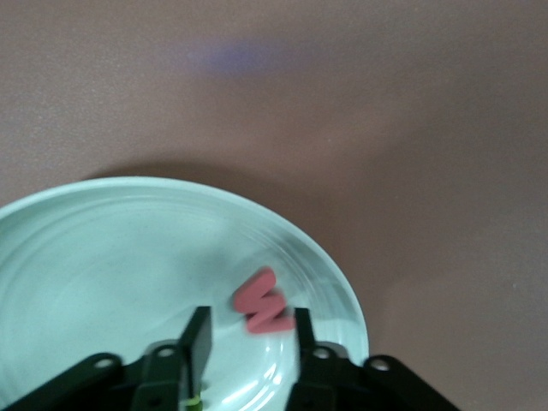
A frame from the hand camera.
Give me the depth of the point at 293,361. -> 7.0 inches from the camera.
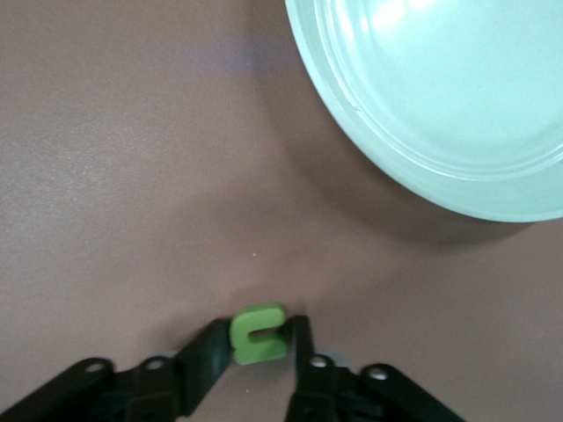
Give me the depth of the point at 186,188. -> 5.8 inches from the camera.
